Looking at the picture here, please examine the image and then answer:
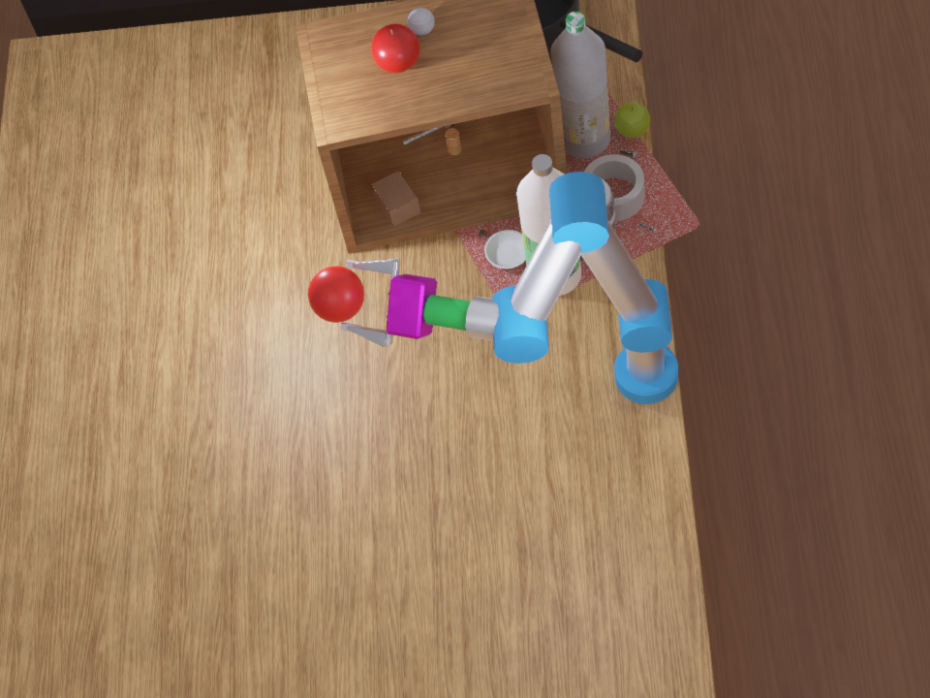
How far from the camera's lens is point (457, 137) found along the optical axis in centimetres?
308.1

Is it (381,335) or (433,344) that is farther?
(433,344)

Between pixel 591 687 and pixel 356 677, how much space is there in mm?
345

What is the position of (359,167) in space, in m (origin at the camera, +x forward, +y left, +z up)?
(3.126, 0.180, 0.312)

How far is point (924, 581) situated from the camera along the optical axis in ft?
11.039

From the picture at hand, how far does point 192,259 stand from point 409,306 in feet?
2.125

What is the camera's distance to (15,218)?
3171 mm

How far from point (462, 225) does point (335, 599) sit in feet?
2.251

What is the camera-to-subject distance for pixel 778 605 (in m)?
3.371

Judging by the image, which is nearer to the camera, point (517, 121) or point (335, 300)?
point (335, 300)

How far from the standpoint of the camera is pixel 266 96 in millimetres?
3249

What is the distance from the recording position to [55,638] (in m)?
2.765

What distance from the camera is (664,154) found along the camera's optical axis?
12.814ft

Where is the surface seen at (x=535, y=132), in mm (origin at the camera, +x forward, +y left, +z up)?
(3124, -120, 371)

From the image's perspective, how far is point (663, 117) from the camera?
395.5cm

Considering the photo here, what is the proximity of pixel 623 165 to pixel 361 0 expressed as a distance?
2.551 feet

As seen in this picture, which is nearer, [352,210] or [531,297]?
[531,297]

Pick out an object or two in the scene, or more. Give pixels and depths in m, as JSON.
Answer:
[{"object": "bowl", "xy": [506, 249], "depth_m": 3.025}]
